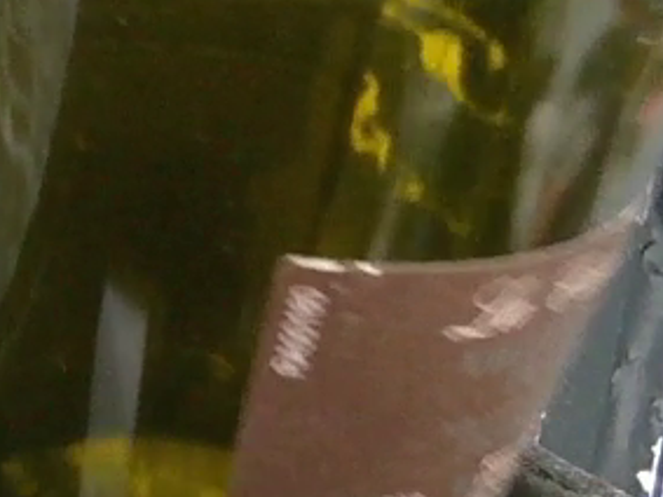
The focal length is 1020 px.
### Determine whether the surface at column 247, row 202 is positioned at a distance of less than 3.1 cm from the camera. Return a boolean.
false

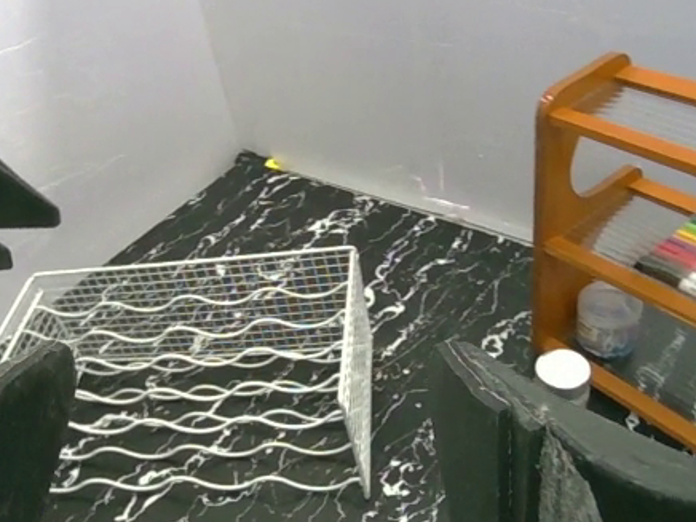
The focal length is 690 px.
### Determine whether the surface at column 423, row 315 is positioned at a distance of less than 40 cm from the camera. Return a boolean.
false

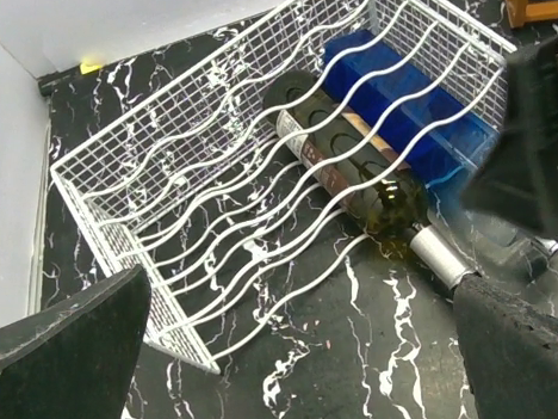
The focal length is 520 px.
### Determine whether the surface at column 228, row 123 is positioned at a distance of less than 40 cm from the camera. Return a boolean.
false

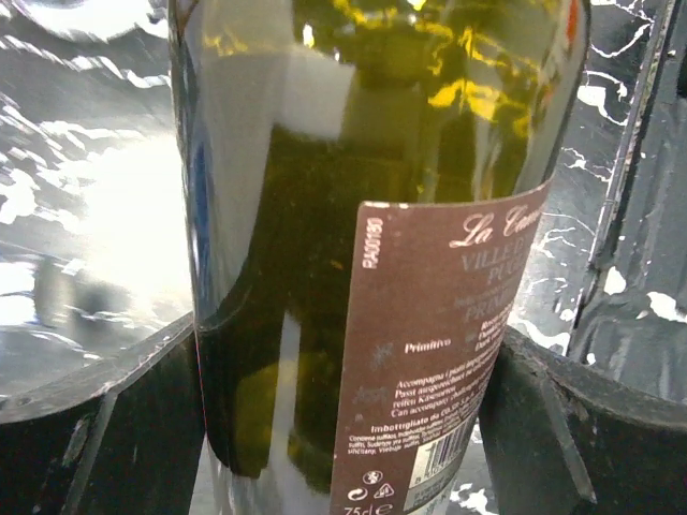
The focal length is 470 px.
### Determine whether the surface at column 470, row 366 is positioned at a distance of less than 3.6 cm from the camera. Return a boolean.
false

